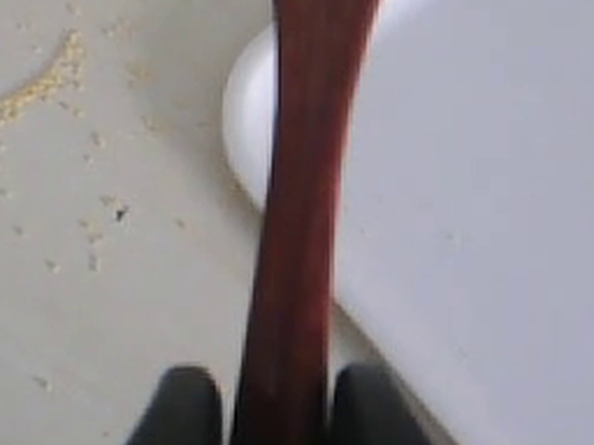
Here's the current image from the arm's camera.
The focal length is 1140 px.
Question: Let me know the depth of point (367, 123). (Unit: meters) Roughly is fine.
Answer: 0.31 meters

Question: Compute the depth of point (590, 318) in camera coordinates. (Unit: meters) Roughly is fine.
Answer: 0.31 meters

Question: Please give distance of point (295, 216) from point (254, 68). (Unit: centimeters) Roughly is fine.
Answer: 20 centimeters

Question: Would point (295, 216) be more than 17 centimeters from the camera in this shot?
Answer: no

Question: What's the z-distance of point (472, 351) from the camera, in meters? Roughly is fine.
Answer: 0.30 meters

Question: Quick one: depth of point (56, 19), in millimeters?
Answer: 295 millimeters

